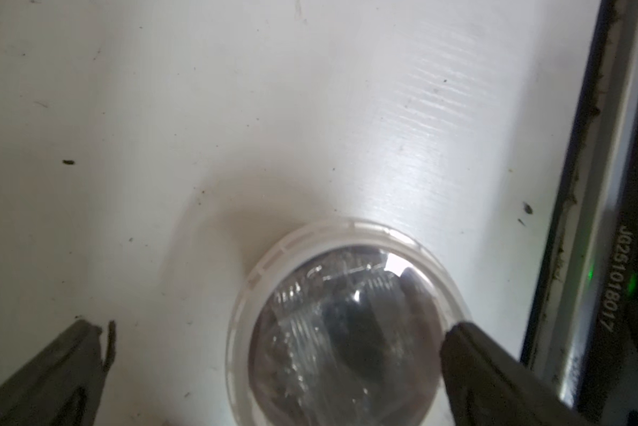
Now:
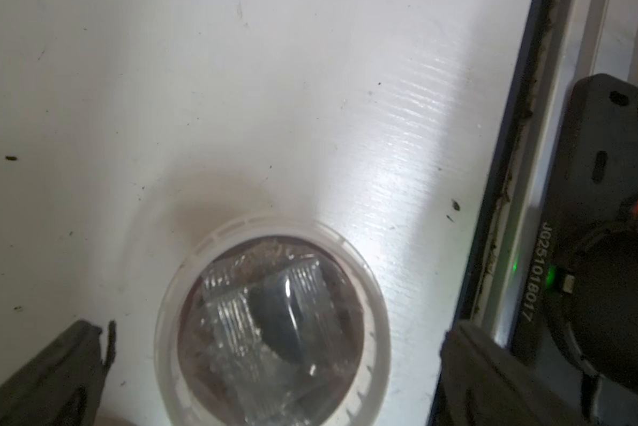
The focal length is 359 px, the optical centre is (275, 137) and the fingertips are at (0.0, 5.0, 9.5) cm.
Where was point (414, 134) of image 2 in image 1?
[482, 134]
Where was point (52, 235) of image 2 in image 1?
[111, 241]
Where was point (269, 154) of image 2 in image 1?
[332, 156]
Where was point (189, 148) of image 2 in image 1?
[249, 150]
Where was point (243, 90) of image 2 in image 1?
[303, 90]
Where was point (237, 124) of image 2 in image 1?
[297, 125]
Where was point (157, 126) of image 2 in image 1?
[215, 127]
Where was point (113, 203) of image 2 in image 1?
[174, 208]
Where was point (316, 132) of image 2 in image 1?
[380, 133]
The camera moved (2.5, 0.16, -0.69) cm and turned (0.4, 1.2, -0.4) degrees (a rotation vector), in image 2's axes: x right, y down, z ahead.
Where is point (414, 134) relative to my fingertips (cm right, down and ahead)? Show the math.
Match in image 1: (482, 134)
Lens distortion: small
Without the rotation = (482, 134) rotated by (-0.4, -1.2, 0.4) degrees = (472, 138)
Parallax in x = 472 - 414 = 58 px
Pixels from centre = 472 - 275 = 197 px
Depth = (focal length * move right - pixels from centre * move ahead) / parallax = (359 * 2.5 - 197 * (-0.69)) / 58 = (897.5 - (-135.93)) / 58 = 1033.43 / 58 = 17.8 cm
Right of the camera = (x - centre x) * depth / focal length = (414 - 275) * 17.8 / 359 = 6.9 cm
Down from the camera = (y - centre y) * depth / focal length = (134 - 137) * 17.8 / 359 = -0.1 cm
From the fingertips = (right, down, depth) - fingertips = (6.9, -0.1, 17.8) - (0.0, 5.0, 9.5) = (6.9, -5.1, 8.3) cm
Is that point where the fingertips would close? no
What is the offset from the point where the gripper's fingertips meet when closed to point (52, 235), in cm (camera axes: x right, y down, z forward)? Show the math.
Match in image 1: (111, 241)
Lens distortion: small
Without the rotation = (111, 241) rotated by (-0.4, -1.2, 0.4) degrees = (101, 244)
Parallax in x = 101 - 52 = 49 px
Pixels from centre = 101 - 275 = -174 px
Depth = (focal length * move right - pixels from centre * move ahead) / parallax = (359 * 2.5 - (-174) * (-0.69)) / 49 = (897.5 - 120.06) / 49 = 777.44 / 49 = 15.9 cm
Right of the camera: about -9.9 cm
Down from the camera: about 4.1 cm
From the fingertips = (right, down, depth) - fingertips = (-9.9, 4.1, 15.9) - (0.0, 5.0, 9.5) = (-9.9, -0.9, 6.4) cm
Is that point where the fingertips would close? no
